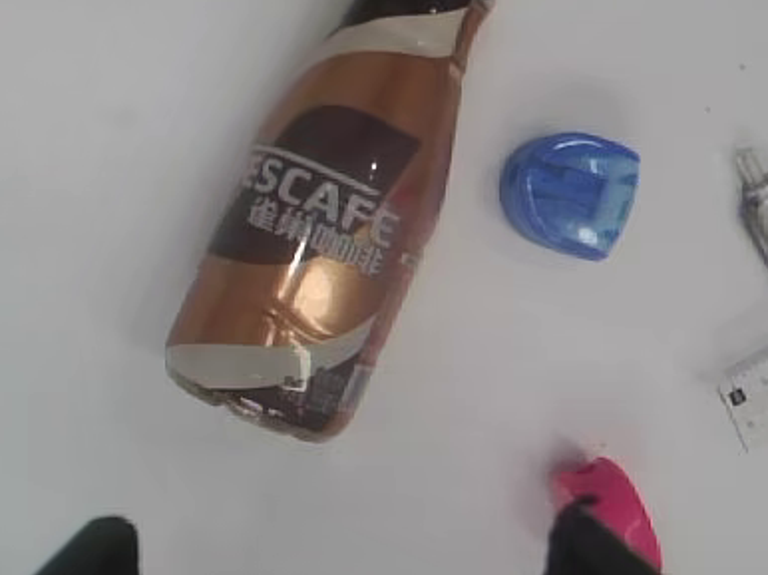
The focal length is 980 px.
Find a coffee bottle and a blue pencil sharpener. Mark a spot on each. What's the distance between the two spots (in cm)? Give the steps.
Coffee bottle: at (335, 221), depth ≈ 25.2 cm
Blue pencil sharpener: at (574, 195), depth ≈ 30.2 cm
Difference in the image plane ≈ 7.5 cm
Depth difference = 30.2 − 25.2 = 5.0 cm
Straight-line distance = √(difference in the image plane² + depth difference²) = √(7.5² + 5.0²) = 9.0 cm
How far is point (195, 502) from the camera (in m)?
0.314
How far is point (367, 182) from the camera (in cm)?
25.3
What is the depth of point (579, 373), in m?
0.327
